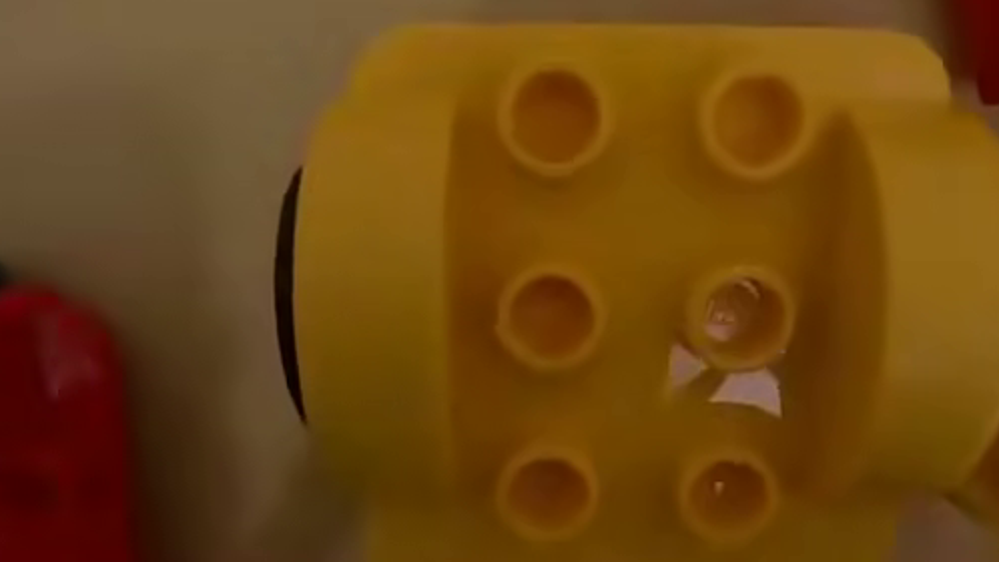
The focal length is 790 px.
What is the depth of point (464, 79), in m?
0.066
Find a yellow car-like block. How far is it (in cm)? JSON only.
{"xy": [638, 410], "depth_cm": 7.0}
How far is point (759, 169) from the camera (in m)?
0.063
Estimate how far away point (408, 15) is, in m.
0.086
